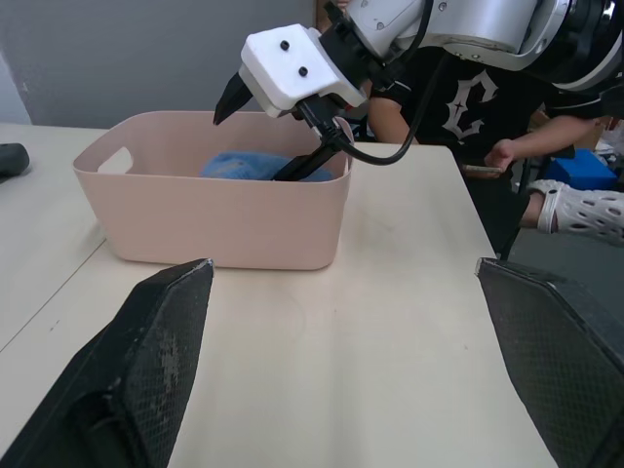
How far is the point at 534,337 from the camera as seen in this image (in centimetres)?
7.5

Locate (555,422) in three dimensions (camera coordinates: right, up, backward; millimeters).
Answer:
(45, -35, -70)

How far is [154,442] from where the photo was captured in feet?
0.207

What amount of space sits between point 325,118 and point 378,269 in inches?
6.39

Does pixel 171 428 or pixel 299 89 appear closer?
pixel 171 428

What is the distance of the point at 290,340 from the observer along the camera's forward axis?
0.936 ft

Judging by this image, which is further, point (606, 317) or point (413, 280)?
point (413, 280)

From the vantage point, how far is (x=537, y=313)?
7.4 centimetres

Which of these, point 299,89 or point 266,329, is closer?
point 299,89

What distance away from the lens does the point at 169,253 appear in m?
0.350

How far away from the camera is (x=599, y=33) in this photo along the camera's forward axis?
0.238 meters

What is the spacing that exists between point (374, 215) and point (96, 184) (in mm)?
273

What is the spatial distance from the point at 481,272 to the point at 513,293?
0.60 inches

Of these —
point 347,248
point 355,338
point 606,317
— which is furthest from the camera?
point 347,248

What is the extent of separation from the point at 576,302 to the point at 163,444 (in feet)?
0.250

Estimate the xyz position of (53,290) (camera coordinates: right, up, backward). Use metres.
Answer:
(-0.223, -0.049, -0.331)

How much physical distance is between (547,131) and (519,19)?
2.717 feet

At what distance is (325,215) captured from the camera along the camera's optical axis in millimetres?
317

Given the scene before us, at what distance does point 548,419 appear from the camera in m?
0.072

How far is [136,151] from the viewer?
0.424m

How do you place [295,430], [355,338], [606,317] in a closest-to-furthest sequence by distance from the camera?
[606,317] → [295,430] → [355,338]

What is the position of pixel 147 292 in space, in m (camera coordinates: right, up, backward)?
(-0.031, -0.011, -0.072)
